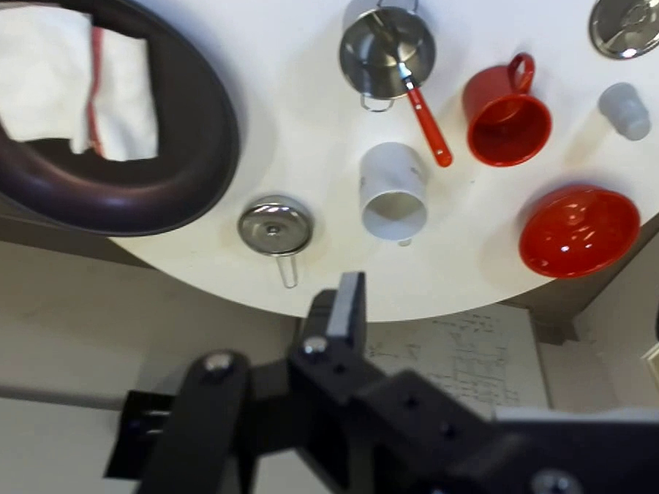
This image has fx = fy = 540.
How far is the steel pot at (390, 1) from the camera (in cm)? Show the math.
Physical size ≈ 9.3 cm
Opposite edges: (339, 62), (430, 32)
Size in pixels = √((430 - 339)² + (62 - 32)²) = 96 px
Distance from the camera = focal length × physical size / size in pixels = 540 × 9.3 / 96 = 52.3 cm
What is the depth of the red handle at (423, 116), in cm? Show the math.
Physical size ≈ 8.6 cm
Opposite edges: (411, 88), (447, 166)
Size in pixels = √((447 - 411)² + (166 - 88)²) = 86 px
Distance from the camera = focal length × physical size / size in pixels = 540 × 8.6 / 86 = 54.0 cm
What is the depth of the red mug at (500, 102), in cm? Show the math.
Physical size ≈ 11.2 cm
Opposite edges: (490, 68), (520, 163)
Size in pixels = √((520 - 490)² + (163 - 68)²) = 100 px
Distance from the camera = focal length × physical size / size in pixels = 540 × 11.2 / 100 = 60.5 cm
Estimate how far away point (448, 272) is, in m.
0.843
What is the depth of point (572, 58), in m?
0.611
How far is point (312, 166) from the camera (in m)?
0.686
